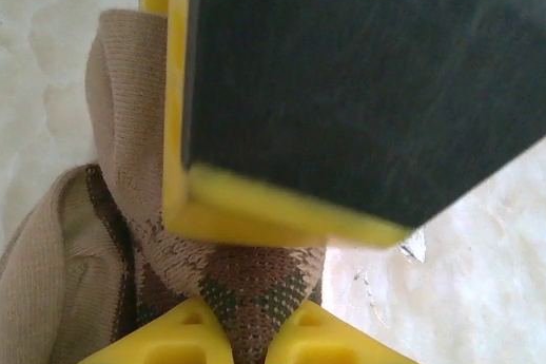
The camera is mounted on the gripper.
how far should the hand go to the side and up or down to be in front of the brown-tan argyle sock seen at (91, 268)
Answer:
0.039 metres to the left, 0.006 metres up.
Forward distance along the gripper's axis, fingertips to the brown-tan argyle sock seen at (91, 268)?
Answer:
0.012 metres.
